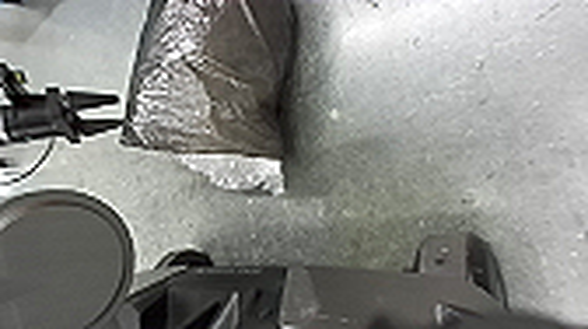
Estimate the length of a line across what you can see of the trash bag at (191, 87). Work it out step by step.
Actual size ≈ 21.3 cm
Edges: (131, 82), (278, 96)
Apparent size = √((278 - 131)² + (96 - 82)²) = 148 px
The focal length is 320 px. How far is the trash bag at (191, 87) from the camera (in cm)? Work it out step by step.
Depth = focal length × actual size / apparent size = 320 × 21.3 / 148 = 46.1 cm
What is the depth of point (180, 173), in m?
0.795
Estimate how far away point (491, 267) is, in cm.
35.9
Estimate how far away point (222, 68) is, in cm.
44.0
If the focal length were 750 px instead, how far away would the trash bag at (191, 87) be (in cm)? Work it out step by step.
Depth = focal length × actual size / apparent size = 750 × 21.3 / 148 = 107.9 cm
